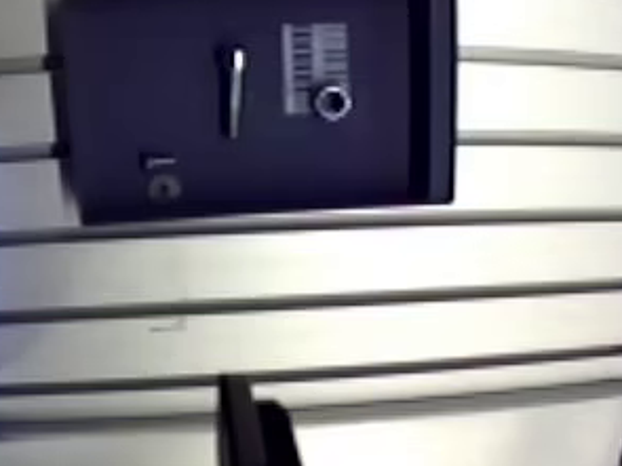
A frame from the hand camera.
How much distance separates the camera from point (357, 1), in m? 0.435
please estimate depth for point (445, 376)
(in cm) 53.1
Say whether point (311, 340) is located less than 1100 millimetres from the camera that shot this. Yes.
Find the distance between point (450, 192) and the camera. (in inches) 18.0
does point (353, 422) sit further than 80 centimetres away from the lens No.
